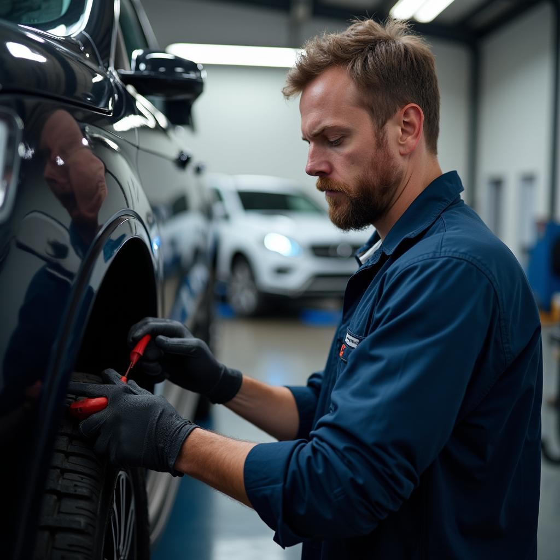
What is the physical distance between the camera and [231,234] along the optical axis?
22.2 ft

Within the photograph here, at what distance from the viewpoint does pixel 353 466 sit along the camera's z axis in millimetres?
891

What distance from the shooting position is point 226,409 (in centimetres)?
346

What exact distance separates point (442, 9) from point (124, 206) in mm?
10880

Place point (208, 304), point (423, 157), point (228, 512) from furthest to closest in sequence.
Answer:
1. point (208, 304)
2. point (228, 512)
3. point (423, 157)

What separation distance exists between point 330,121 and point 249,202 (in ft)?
20.0

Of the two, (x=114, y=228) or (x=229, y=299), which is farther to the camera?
(x=229, y=299)

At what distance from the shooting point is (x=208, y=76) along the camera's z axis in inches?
460

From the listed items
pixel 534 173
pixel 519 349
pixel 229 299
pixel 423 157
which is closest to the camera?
pixel 519 349

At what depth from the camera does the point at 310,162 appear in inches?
49.3

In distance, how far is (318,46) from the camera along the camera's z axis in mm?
1265

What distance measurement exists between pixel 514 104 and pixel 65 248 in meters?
11.8

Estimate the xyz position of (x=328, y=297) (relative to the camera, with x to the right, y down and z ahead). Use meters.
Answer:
(0.50, 0.18, 6.40)

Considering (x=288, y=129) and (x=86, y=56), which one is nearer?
(x=86, y=56)

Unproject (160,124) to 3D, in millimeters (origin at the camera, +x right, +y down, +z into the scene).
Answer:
(-336, -436, 1772)

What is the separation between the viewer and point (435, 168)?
49.8 inches

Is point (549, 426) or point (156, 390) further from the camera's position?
point (549, 426)

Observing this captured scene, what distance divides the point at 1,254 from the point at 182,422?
0.45 metres

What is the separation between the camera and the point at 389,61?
1184 mm

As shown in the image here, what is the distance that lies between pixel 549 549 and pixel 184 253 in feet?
5.06

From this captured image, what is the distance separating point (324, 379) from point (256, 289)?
517cm

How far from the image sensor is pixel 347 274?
631 centimetres

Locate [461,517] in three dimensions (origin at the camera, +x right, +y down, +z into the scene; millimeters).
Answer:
(296, 387, 1028)
